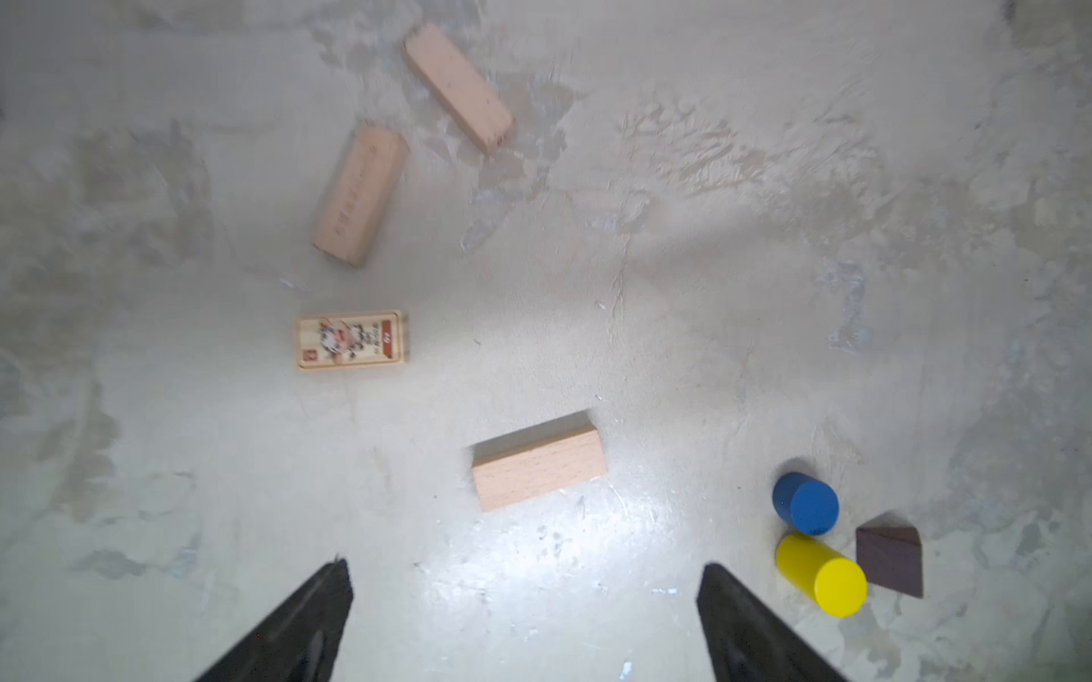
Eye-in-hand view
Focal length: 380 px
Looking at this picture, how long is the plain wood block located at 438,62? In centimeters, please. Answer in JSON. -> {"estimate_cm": 7.7}
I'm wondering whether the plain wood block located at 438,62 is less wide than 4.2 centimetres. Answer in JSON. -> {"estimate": true}
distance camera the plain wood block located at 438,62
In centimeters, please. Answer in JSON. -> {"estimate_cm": 22.3}
